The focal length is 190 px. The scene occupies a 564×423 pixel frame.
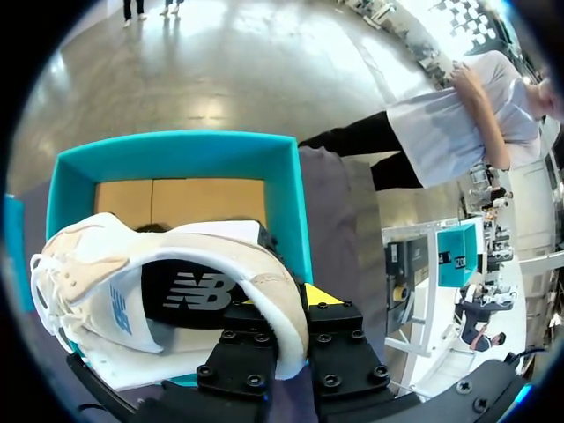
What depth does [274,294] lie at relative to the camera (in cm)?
7.5

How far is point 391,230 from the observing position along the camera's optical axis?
1.020 metres

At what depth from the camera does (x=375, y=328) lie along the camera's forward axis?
0.419 metres

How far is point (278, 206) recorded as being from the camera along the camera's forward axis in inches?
10.83

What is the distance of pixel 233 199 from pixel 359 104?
214.5cm

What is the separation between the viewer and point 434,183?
0.621 metres

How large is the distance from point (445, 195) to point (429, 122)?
306.8 centimetres

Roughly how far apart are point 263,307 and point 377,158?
195.9 cm

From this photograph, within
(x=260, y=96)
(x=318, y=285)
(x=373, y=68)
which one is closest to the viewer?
(x=318, y=285)

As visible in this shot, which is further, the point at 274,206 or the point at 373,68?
the point at 373,68

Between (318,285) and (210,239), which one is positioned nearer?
(210,239)

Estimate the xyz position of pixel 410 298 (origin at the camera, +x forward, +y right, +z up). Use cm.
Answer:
(107.6, 85.2, -60.0)

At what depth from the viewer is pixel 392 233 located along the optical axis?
1011 millimetres

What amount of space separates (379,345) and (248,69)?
6.764ft

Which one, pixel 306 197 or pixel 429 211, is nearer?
pixel 306 197

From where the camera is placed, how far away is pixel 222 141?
199mm

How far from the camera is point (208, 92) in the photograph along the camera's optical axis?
3.592ft

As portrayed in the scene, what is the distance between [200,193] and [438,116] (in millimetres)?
746

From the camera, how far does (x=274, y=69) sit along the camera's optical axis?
4.574 feet

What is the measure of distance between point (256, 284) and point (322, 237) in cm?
31.5

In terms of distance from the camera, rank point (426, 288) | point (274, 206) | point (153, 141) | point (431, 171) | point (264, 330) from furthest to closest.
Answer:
point (426, 288) → point (431, 171) → point (274, 206) → point (153, 141) → point (264, 330)

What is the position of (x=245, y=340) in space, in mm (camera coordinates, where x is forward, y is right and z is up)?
(65, -21, -53)

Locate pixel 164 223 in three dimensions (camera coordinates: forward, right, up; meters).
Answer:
(0.258, -0.219, -0.011)
